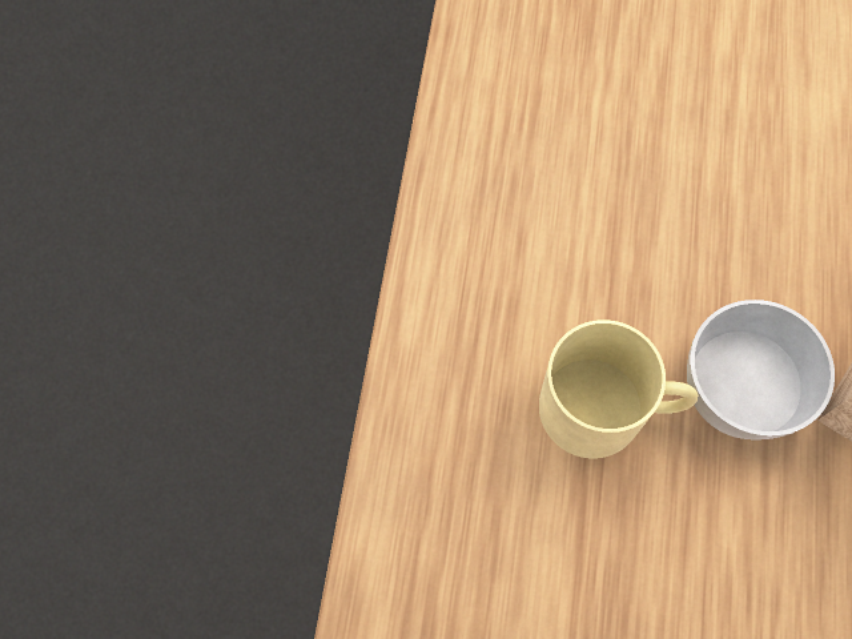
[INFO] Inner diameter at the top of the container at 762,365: 10.7 centimetres
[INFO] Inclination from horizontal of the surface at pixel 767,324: 78°
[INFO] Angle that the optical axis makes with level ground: 69°
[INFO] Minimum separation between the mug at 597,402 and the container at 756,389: 0.5 centimetres
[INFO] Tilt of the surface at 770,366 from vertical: 90°
